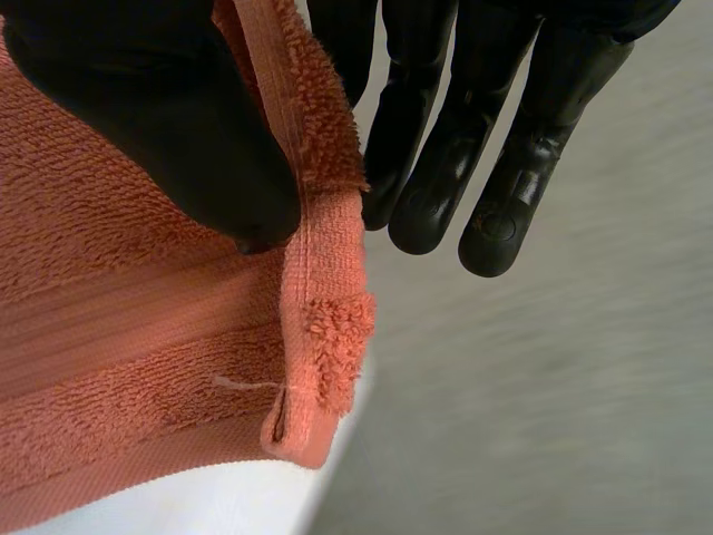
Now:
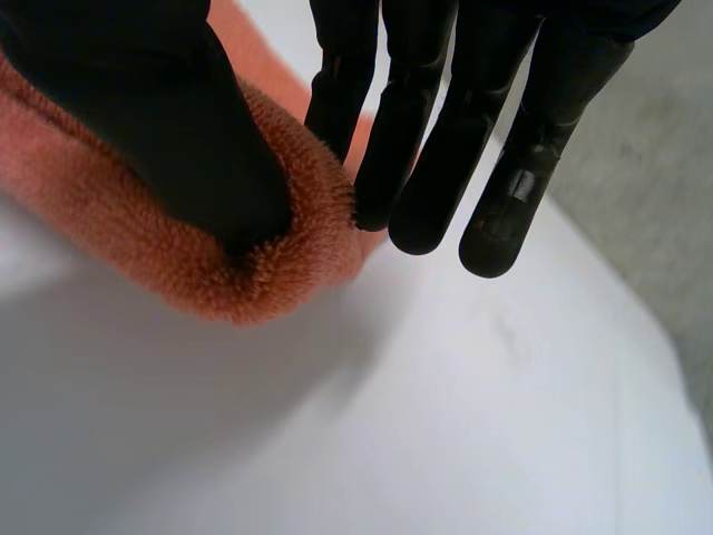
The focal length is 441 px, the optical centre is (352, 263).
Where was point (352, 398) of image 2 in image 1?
out of view
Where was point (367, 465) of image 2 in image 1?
out of view
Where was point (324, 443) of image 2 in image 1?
out of view
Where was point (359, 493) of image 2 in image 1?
out of view
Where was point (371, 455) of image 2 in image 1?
out of view
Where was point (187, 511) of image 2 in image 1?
out of view
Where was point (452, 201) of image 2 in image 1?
on the gripper
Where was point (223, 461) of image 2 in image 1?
out of view
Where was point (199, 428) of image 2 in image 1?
out of view
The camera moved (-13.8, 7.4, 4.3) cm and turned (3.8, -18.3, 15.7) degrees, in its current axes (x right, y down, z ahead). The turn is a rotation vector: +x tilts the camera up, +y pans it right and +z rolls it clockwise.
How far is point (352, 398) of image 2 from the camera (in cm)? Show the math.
Same point in image 1: out of view, so can't triangulate
Depth ≈ 17.4 cm
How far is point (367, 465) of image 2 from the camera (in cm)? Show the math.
Same point in image 1: out of view, so can't triangulate
Depth ≈ 16.1 cm
